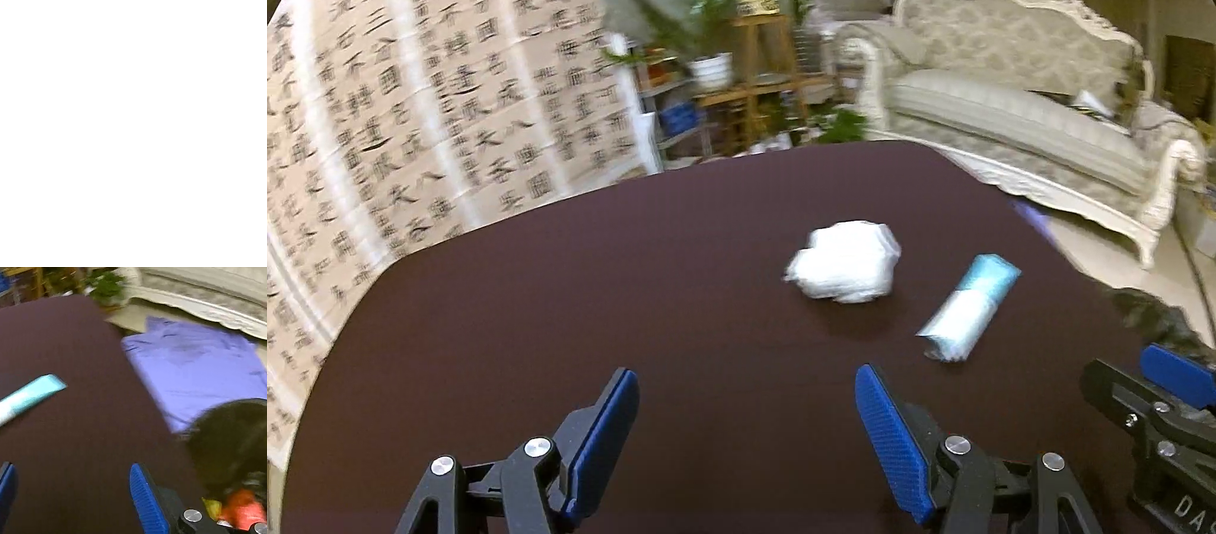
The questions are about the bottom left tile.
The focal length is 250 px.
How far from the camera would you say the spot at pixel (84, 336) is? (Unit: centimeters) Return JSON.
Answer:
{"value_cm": 27.7}
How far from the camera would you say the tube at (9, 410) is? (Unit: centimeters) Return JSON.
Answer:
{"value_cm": 17.8}
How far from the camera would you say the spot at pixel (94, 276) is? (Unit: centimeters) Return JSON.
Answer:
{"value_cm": 150.6}
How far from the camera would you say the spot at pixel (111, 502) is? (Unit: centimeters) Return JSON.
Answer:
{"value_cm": 14.2}
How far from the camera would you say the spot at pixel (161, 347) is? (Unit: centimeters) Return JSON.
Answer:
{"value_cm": 137.5}
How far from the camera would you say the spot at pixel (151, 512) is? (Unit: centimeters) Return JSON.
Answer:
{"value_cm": 8.7}
